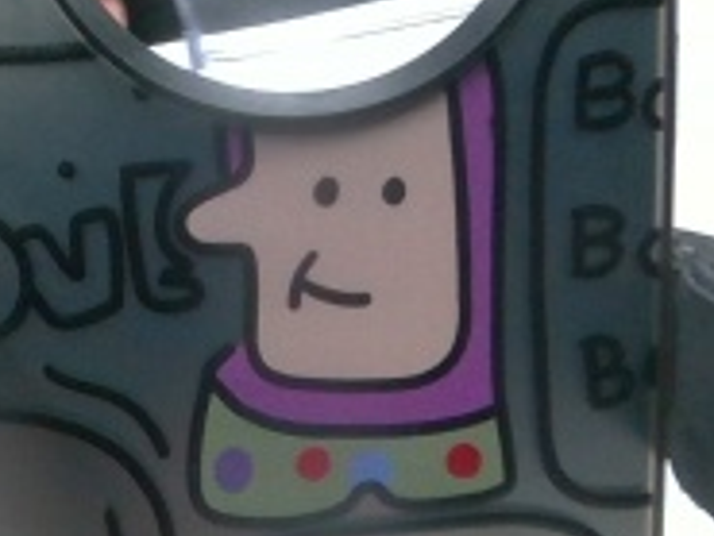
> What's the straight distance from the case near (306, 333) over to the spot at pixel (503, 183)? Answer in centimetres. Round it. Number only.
2
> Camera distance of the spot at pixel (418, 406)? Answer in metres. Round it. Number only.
0.08
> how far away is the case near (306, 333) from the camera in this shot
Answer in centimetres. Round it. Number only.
8
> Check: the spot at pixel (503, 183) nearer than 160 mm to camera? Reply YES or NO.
YES
